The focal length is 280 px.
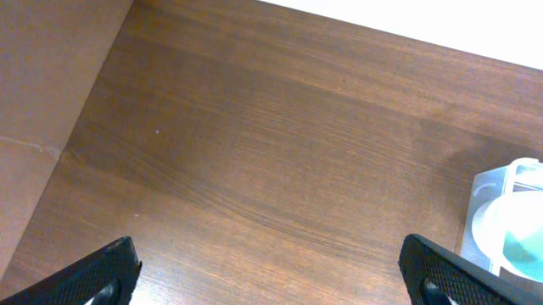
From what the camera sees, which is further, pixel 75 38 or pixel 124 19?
pixel 124 19

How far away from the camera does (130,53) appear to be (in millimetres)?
565

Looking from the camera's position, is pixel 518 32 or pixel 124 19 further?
pixel 124 19

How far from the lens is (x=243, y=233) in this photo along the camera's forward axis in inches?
18.69

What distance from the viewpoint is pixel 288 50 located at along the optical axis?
534 millimetres

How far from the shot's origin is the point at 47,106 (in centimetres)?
47.3

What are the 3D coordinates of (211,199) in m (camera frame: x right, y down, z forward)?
(-0.109, 0.082, 0.491)

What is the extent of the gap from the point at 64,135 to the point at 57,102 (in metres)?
0.07

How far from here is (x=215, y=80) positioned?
0.54 meters

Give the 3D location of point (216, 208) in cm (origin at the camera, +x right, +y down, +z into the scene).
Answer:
(-9.9, 9.8, 48.7)

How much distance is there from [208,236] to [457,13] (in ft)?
1.81

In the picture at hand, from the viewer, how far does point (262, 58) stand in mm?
536

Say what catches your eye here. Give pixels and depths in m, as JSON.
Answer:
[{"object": "container", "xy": [488, 183], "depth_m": 0.405}]

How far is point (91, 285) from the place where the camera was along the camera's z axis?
7.1 centimetres

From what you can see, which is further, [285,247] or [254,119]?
[254,119]

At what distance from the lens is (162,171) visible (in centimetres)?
50.9

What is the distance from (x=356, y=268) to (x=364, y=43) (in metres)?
0.41

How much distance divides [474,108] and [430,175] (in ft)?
0.48
